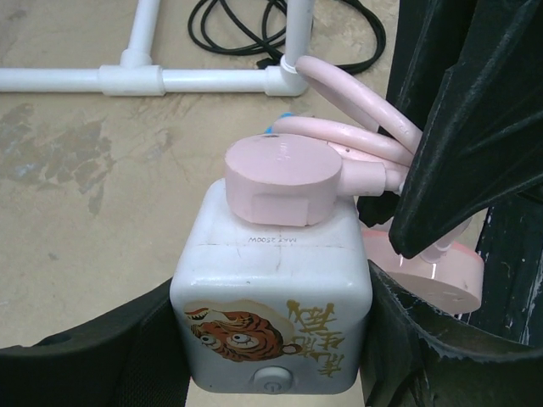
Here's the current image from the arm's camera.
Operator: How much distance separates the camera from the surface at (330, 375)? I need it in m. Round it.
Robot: Maybe 0.11 metres.
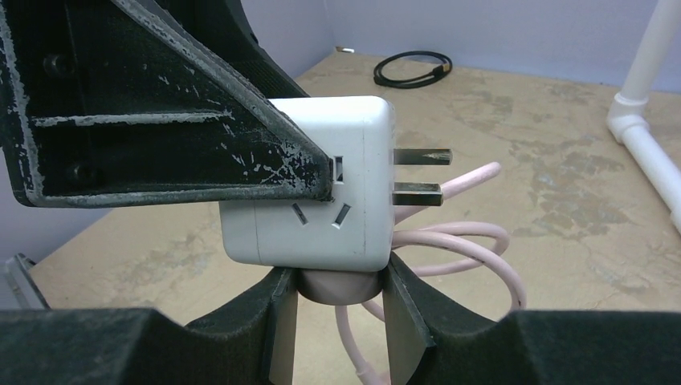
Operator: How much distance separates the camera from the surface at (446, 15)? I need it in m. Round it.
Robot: Maybe 0.65 metres.
